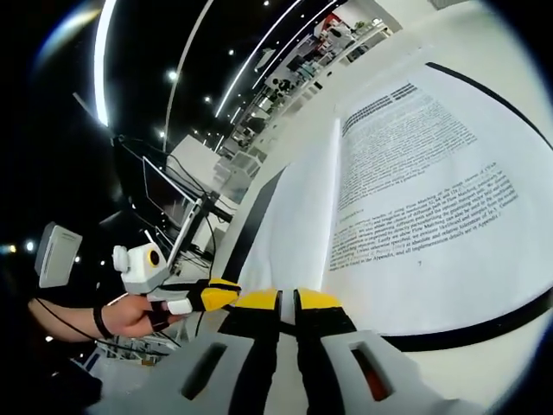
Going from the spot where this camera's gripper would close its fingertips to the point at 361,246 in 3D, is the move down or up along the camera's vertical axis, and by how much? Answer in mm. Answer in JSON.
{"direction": "up", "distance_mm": 39}

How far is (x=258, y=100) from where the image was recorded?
4495 mm

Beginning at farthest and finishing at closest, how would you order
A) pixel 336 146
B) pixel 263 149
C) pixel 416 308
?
pixel 263 149 → pixel 336 146 → pixel 416 308

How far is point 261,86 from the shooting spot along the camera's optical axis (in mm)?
4538

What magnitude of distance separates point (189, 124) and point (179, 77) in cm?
196.4

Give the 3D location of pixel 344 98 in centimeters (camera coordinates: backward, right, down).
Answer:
(-36.4, 14.8, -27.5)

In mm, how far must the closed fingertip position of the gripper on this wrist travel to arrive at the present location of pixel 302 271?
26

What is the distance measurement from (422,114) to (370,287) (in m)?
0.15

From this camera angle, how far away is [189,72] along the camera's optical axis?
8.358 feet

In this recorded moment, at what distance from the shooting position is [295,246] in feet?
0.58

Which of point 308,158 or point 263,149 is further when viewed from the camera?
point 263,149

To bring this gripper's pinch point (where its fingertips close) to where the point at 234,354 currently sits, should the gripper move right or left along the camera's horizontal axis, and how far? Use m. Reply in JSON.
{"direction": "left", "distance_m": 0.021}

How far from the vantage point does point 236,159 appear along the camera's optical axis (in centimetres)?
329.6

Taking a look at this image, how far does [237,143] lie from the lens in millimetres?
4600

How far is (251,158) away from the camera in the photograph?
311.6 cm

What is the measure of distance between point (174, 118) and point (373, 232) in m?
4.71

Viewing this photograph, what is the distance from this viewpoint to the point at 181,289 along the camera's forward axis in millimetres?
223

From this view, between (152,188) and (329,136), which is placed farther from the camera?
(152,188)

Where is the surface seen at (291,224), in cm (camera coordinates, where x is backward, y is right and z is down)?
(-21.5, 1.0, 1.5)

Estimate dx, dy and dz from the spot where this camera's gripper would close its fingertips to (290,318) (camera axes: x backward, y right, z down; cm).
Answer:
(0.0, 0.2, 2.2)

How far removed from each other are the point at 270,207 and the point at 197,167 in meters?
4.43

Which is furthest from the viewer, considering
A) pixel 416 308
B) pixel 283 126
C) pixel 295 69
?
pixel 295 69

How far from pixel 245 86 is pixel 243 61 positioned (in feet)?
3.02

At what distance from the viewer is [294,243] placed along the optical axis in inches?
7.21

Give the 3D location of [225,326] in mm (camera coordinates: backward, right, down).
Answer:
(-63, -24, 49)

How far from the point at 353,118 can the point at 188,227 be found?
1.639ft
